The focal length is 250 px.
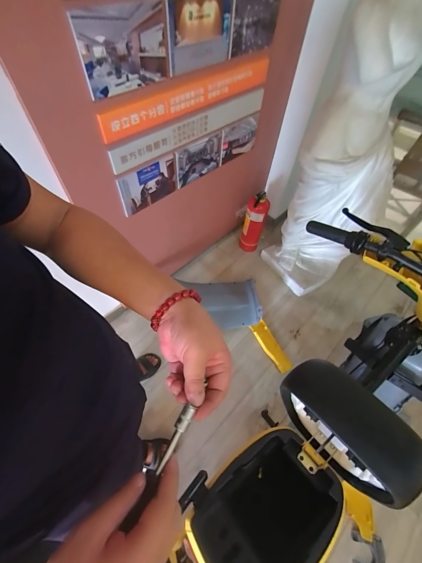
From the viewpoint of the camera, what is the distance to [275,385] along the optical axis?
1.255m

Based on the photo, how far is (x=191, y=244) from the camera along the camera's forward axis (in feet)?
4.560

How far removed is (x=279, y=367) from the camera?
1289 millimetres

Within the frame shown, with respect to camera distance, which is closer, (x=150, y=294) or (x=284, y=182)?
(x=150, y=294)

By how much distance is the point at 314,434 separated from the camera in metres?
0.673

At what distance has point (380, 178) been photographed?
1.062m

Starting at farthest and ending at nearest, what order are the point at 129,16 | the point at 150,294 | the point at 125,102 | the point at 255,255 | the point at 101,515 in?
1. the point at 255,255
2. the point at 125,102
3. the point at 129,16
4. the point at 150,294
5. the point at 101,515

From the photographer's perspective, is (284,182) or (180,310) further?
(284,182)

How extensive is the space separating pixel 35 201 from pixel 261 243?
162.1 centimetres

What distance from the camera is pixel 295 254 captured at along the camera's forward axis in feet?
5.218

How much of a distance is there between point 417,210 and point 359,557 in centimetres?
187.5

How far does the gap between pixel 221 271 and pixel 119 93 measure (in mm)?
1117

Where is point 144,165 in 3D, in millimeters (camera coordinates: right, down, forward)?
(-241, -416, 897)

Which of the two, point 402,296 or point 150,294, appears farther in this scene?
point 402,296

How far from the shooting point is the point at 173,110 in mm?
856

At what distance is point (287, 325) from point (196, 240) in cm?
71.8

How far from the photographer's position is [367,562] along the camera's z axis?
3.007 feet

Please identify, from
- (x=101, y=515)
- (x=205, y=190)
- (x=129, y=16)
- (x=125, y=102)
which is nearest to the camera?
(x=101, y=515)

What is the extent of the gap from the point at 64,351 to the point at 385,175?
1.287 meters

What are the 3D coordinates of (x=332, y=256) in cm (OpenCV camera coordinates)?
(73.7, -15.1, 154.2)

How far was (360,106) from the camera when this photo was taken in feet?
3.047

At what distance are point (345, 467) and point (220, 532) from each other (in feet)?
1.075

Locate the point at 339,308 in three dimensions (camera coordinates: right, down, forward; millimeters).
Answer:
(767, 163, 1515)
